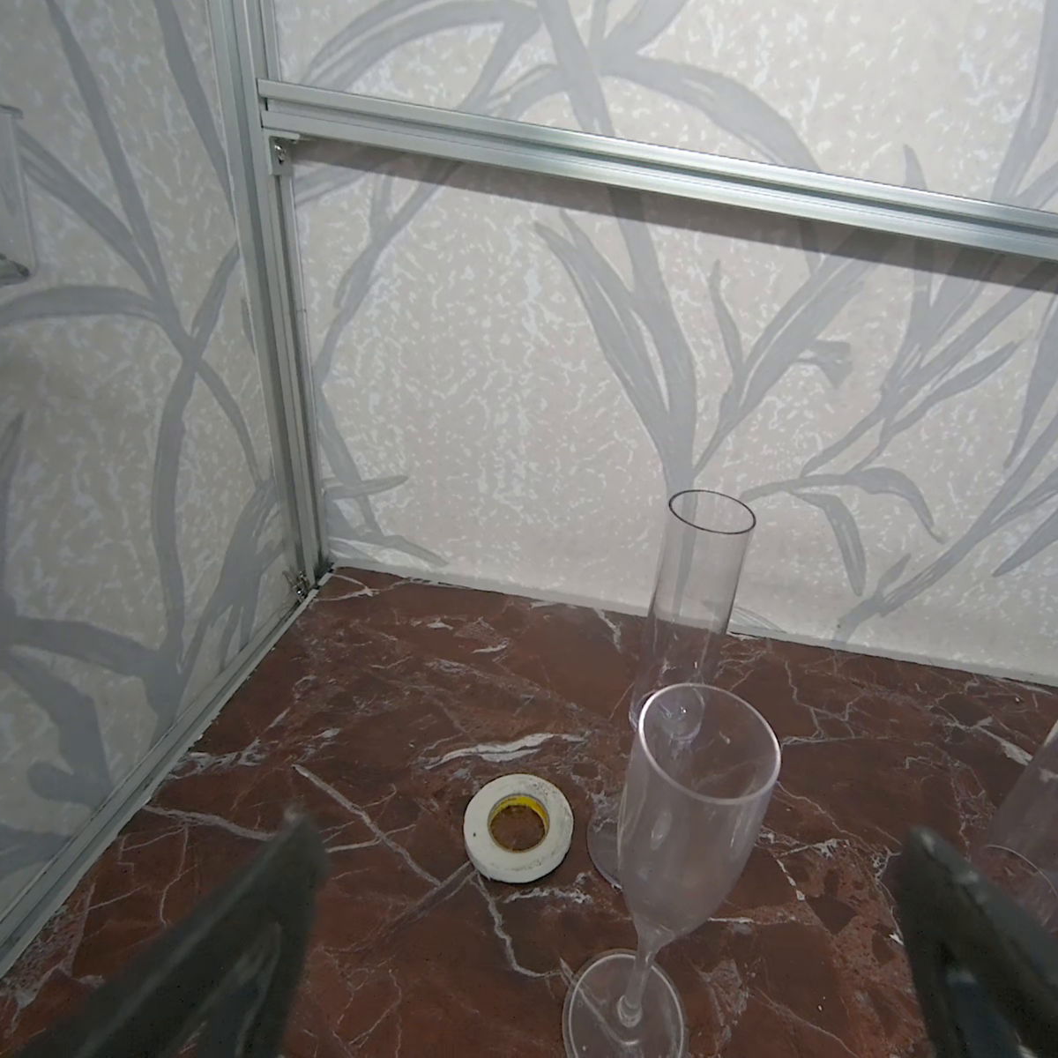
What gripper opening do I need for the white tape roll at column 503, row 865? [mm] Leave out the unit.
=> 73
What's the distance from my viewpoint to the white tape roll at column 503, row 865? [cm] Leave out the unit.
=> 37.8
